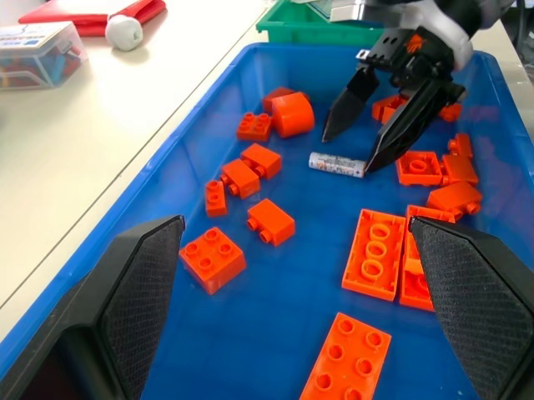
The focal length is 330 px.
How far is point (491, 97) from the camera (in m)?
0.237
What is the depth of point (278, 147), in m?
0.297
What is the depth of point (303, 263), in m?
0.214
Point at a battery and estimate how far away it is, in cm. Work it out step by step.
Location: (335, 163)
Endpoints: (309, 159), (364, 169)
Span in pixels = sqrt((364 - 309)^2 + (169 - 159)^2) = 56 px
Physical span ≈ 4.4 cm
Distance from the camera = focal length * physical span / span in pixels = 330 * 4.4 / 56 = 25.9 cm
